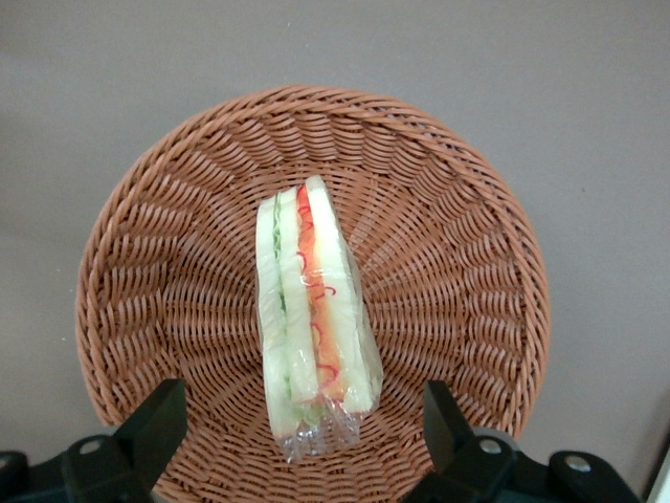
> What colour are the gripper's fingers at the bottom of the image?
Black
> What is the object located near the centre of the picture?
A wrapped sandwich
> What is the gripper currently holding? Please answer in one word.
Nothing
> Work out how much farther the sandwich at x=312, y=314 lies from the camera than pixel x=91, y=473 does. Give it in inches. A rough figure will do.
My estimate is 4 inches.
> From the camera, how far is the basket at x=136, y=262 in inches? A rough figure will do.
Roughly 11 inches from the viewpoint.
